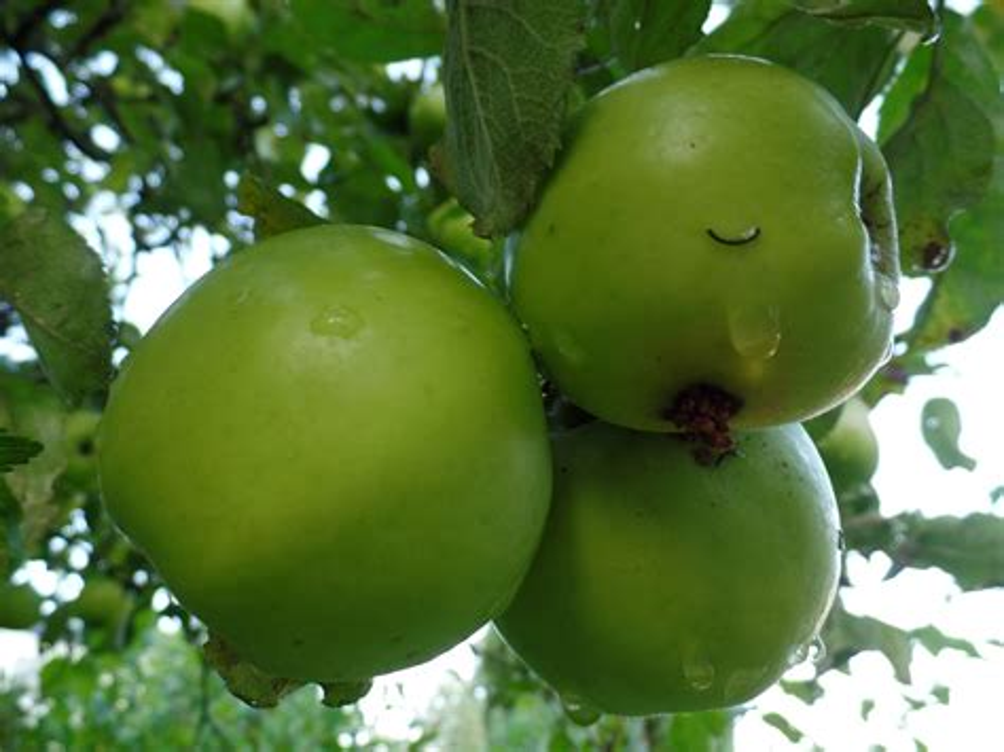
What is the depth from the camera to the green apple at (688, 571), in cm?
18.4
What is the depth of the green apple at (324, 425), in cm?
15.1
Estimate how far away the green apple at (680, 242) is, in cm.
15.8
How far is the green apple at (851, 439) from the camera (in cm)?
36.3
